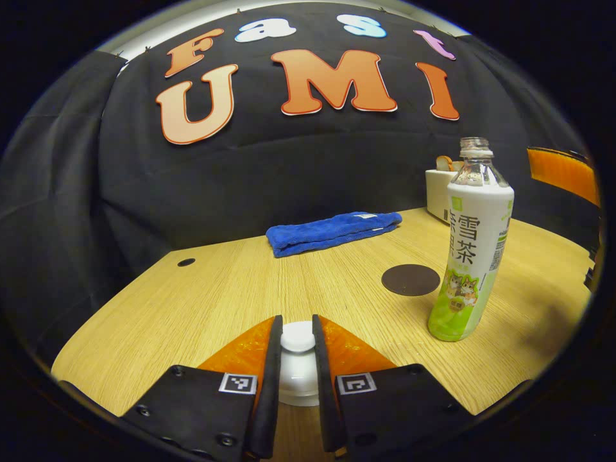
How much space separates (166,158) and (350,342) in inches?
29.01

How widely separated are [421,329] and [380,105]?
65.7cm

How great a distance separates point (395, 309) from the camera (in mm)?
246

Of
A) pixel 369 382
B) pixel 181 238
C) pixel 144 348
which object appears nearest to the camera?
pixel 369 382

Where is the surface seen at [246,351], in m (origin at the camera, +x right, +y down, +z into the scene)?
(-0.034, 0.078, 0.094)

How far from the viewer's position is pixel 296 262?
45.8 centimetres

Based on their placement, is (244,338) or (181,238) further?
(181,238)

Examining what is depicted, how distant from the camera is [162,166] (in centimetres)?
53.1

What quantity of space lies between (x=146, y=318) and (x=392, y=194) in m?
0.75

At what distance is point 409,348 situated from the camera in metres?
0.17

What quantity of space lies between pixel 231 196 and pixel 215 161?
0.458 feet

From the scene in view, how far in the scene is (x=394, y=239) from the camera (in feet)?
1.58

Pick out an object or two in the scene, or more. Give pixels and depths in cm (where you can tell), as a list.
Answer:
- water bottle [472, 250]
- teacup [299, 382]
- dark round coaster [410, 280]: 30.4 cm
- table [216, 289]: 36.8 cm
- blue towel [332, 232]: 52.7 cm

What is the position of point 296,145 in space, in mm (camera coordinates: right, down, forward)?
(-31, -285, 553)

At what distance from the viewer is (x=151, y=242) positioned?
616mm

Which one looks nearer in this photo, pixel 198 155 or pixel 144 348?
pixel 144 348

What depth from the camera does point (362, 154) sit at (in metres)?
0.57

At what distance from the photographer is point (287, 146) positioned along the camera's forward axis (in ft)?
1.82
